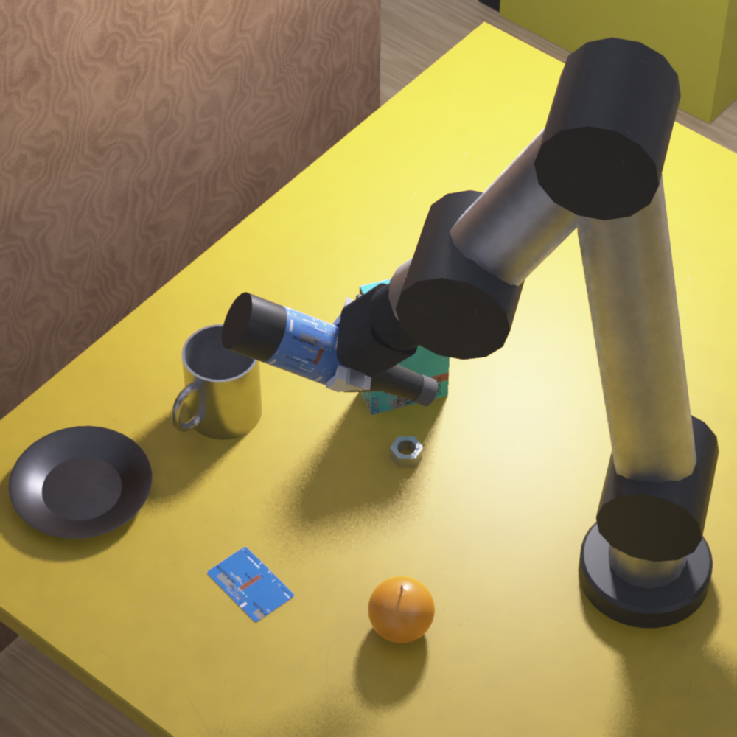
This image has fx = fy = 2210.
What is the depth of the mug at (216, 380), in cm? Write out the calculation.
Real size ≈ 8.9 cm
Edges: (183, 375), (260, 388)
Size in pixels = √((260 − 183)² + (388 − 375)²) = 78 px
Distance = focal length × real size ÷ size in pixels = 2210 × 8.9 ÷ 78 = 252.2 cm
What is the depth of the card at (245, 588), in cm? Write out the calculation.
Real size ≈ 5.3 cm
Edges: (233, 600), (267, 567)
Size in pixels = √((267 − 233)² + (600 − 567)²) = 47 px
Distance = focal length × real size ÷ size in pixels = 2210 × 5.3 ÷ 47 = 249.2 cm
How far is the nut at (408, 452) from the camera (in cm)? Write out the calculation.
Real size ≈ 3.6 cm
Edges: (390, 452), (422, 452)
Size in pixels = 422 − 390 = 32 px
Distance = focal length × real size ÷ size in pixels = 2210 × 3.6 ÷ 32 = 248.6 cm
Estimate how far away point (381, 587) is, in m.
2.296
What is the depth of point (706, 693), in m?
2.278
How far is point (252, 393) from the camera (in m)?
2.467
